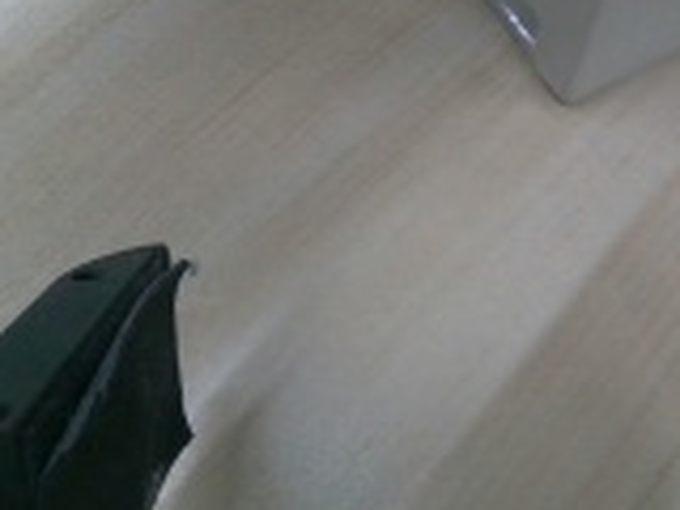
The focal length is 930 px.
Question: Depth reading at the surface at (189,367)?
Answer: 125 mm

Question: Please determine whether the surface at (82,291) is closer to the camera than the surface at (180,308). Write 1 for yes and 0 for no.
Answer: 1

Question: need distance the surface at (656,99) to the surface at (320,282)
Answer: 60 mm

